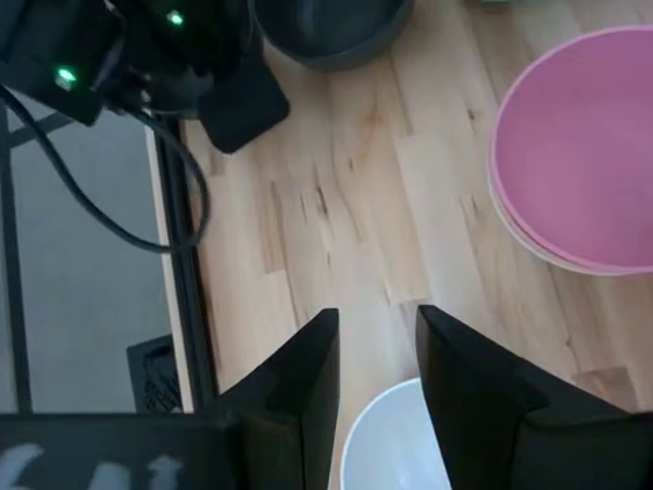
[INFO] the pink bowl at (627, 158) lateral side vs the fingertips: right
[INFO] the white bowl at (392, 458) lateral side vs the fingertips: right
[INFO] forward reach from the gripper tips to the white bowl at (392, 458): 18 cm
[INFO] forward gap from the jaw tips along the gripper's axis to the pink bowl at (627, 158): 21 cm
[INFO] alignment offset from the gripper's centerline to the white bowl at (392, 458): right 4 cm, down 22 cm
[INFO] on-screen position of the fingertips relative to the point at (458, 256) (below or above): below
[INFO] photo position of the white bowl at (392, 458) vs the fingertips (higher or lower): lower
